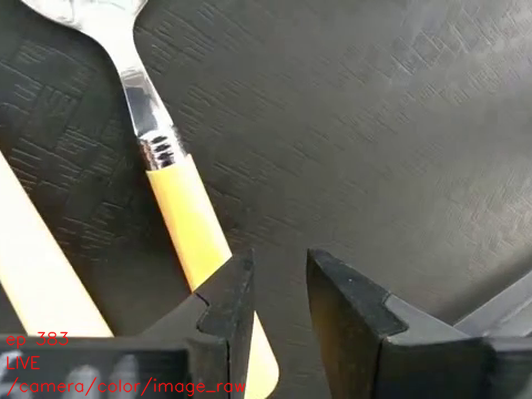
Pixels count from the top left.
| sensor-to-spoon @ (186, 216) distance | 10.6 cm |
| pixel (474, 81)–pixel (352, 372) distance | 14.8 cm |
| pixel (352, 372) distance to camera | 7.1 cm |
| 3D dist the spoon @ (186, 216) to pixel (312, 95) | 6.2 cm |
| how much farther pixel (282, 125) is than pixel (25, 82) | 3.6 cm |
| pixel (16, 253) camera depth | 9.1 cm |
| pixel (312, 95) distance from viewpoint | 12.7 cm |
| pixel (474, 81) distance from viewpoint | 16.4 cm |
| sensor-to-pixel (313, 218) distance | 13.9 cm |
